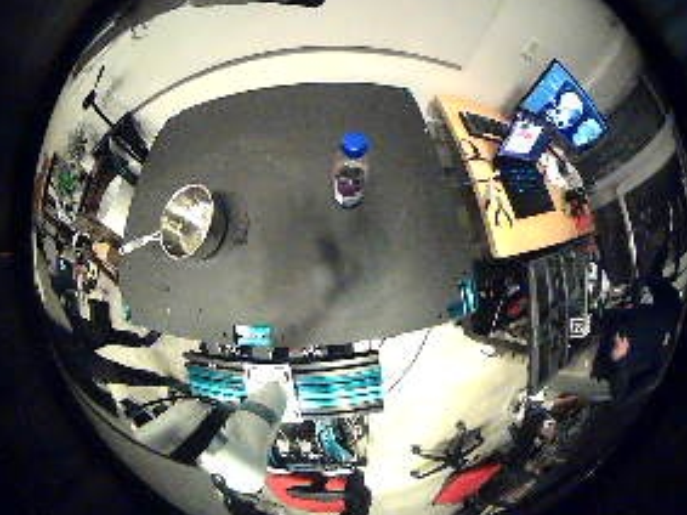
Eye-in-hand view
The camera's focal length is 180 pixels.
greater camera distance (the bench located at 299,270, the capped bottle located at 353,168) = The bench.
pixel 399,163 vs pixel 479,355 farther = Pixel 479,355.
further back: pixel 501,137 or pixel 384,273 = Pixel 501,137.
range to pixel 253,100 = 51.3 centimeters.
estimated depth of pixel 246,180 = 45.3 centimeters.
